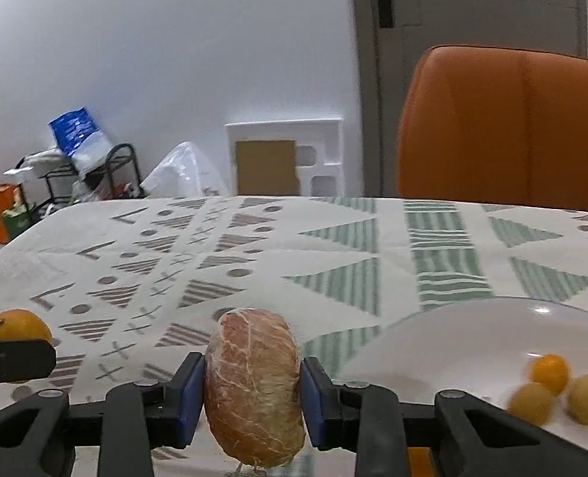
[request] What distance separates the spot at pixel (388, 49) from the camera?
1. 3ft
2. 5ft
[reply] 2
[request] In this photo, does the spot at pixel (17, 116) lie less than 20ft from the point the shot was taken from?
1. Yes
2. No
[reply] 1
[request] Ranking the spot at pixel (451, 137) and the spot at pixel (13, 81) by distance from the camera, which comes out farther?
1. the spot at pixel (451, 137)
2. the spot at pixel (13, 81)
[reply] 2
[request] What's the distance between the spot at pixel (578, 9) and the spot at pixel (13, 81)?
1. 8ft
2. 6ft
[reply] 1
[request] Give the 3D distance separating the spot at pixel (29, 280) and the spot at pixel (17, 116).
1. 26ft
2. 13ft
3. 7ft
4. 52ft
[reply] 3
[request] Does the gap between the lens and the spot at pixel (29, 280) exceed 2.4ft?
1. Yes
2. No
[reply] 2
[request] How far off is the spot at pixel (22, 163) from whoever took this picture?
1. 3ft
2. 6ft
[reply] 2
